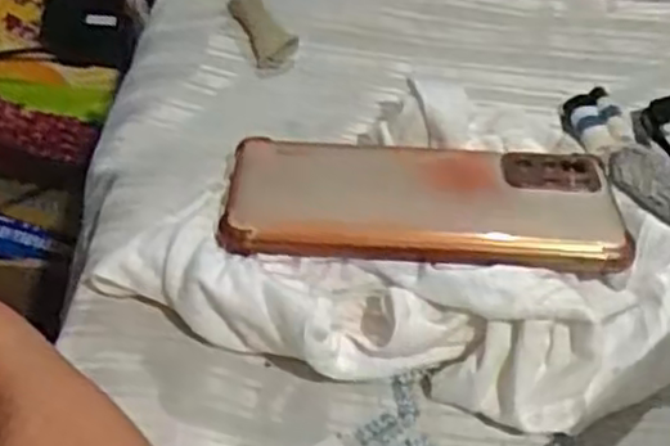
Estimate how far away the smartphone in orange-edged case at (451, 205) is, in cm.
37.1
